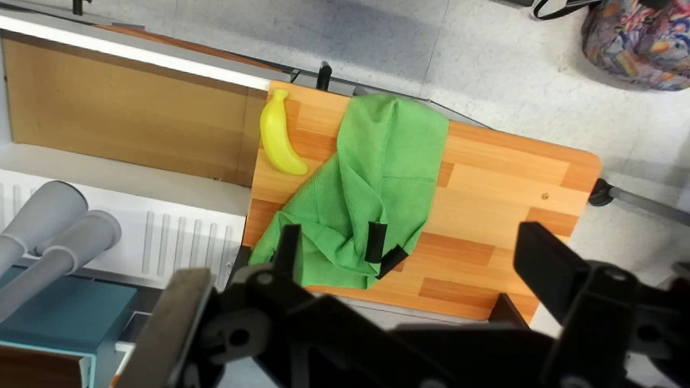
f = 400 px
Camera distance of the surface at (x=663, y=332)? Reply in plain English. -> Its depth is about 4 inches.
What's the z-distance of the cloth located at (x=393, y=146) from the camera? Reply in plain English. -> The camera is 16 inches from the cloth located at (x=393, y=146).
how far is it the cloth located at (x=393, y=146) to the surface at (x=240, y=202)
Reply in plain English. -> Approximately 8 inches.
